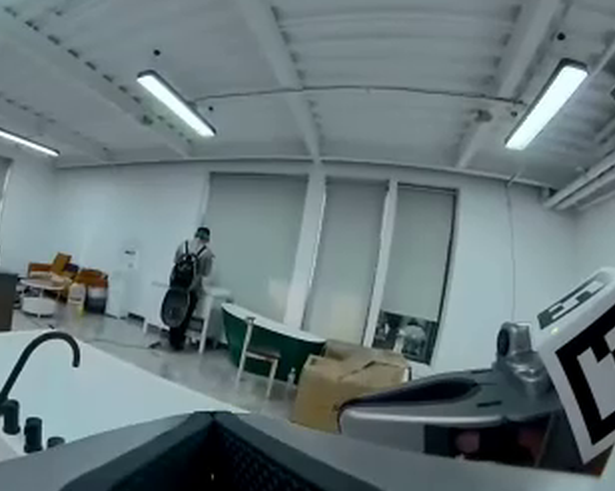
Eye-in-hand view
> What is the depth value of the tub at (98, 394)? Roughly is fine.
3 feet.
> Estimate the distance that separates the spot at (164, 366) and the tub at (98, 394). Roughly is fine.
7 feet.
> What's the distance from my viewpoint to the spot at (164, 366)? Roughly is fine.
9 feet.
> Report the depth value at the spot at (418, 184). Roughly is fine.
13 feet.
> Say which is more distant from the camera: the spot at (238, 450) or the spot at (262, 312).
The spot at (262, 312).
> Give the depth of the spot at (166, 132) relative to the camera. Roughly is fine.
12 feet.
